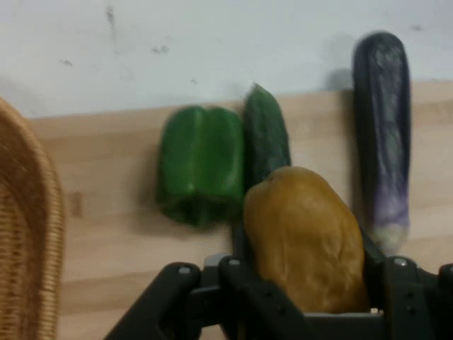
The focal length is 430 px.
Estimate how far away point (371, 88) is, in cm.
34.6
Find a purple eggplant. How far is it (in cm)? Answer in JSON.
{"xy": [381, 69], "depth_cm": 34.6}
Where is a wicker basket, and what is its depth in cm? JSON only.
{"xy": [32, 219], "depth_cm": 32.3}
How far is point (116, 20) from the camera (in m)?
0.409
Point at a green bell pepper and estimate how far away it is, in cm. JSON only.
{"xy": [200, 173], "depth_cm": 29.8}
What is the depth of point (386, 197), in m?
0.325
